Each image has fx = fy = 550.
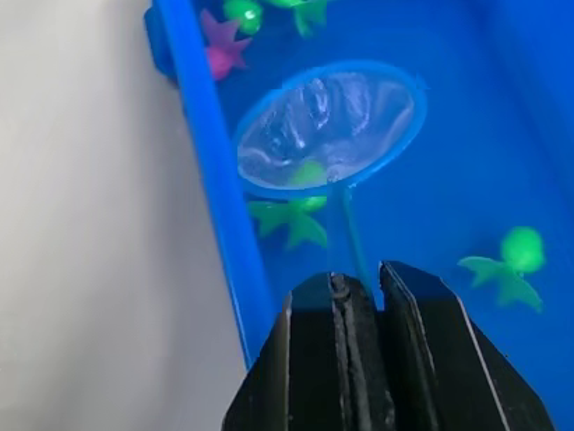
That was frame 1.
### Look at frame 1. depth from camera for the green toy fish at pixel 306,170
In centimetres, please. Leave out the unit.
20.6

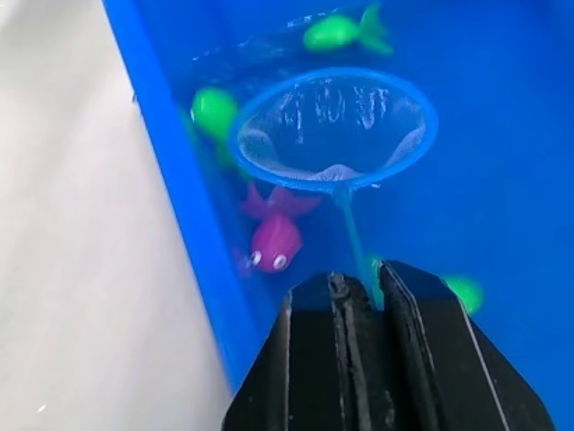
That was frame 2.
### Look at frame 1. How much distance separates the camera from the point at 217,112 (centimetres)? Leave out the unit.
15.9

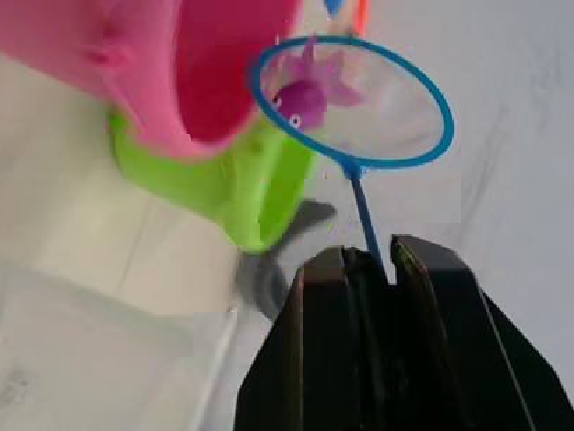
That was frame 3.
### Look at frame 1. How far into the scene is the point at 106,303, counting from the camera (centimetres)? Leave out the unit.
21.0

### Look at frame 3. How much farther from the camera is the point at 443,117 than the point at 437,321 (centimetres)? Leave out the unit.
13.8

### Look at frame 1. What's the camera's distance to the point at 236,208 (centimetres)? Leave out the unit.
14.3

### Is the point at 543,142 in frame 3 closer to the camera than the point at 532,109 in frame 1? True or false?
False.

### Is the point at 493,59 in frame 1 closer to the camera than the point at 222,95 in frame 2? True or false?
False.

